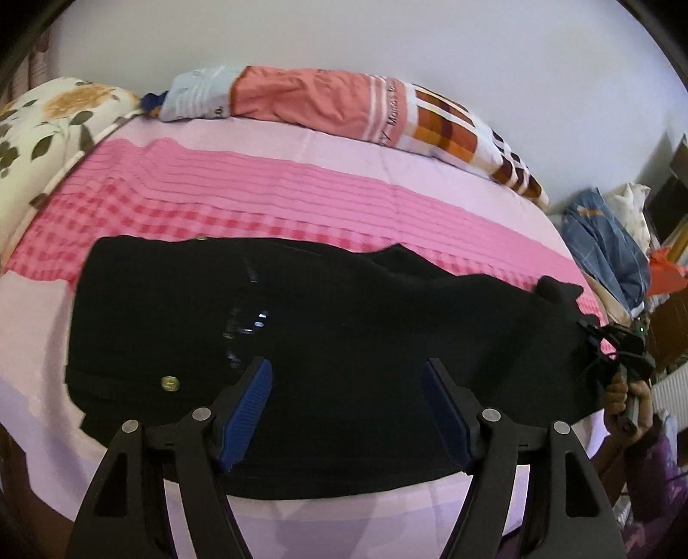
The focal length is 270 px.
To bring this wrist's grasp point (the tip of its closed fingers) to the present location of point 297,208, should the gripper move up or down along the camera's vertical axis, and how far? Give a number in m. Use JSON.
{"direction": "up", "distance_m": 0.133}

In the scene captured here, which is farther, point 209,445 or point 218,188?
point 218,188

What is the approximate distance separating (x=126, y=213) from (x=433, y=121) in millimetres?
552

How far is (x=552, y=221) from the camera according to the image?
79.1 centimetres

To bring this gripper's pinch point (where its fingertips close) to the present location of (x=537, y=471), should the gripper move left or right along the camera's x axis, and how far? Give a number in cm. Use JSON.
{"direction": "right", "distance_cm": 6.2}

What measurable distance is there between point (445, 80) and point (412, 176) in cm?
33.3

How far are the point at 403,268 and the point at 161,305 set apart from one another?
0.731ft

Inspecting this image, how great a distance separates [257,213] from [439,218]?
26.5 centimetres

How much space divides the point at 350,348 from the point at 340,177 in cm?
27.2

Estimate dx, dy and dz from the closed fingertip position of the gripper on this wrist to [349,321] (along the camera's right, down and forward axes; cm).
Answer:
(0.4, -1.1, 7.0)

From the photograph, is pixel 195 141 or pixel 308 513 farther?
pixel 195 141

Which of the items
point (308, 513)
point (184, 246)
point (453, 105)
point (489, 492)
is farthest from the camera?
point (453, 105)

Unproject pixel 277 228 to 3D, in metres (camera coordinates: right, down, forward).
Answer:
(-0.074, -0.067, 0.275)

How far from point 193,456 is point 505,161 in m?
0.763

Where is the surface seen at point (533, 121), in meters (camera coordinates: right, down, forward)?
(0.560, -0.502, 0.514)

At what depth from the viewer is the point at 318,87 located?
1.305ft

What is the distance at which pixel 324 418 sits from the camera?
16.4 cm

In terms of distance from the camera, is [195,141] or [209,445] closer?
[209,445]

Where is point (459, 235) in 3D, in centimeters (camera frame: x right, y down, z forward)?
(17.3, -8.4, 37.1)

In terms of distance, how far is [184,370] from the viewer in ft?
0.495

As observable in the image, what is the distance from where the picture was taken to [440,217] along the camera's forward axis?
38.2cm

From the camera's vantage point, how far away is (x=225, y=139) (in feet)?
1.162

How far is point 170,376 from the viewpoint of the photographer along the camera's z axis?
0.146 metres

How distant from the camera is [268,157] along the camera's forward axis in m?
0.350

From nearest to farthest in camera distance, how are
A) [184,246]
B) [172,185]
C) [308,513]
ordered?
[308,513] < [184,246] < [172,185]

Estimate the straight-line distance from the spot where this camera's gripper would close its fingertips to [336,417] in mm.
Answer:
63

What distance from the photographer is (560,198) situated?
742mm
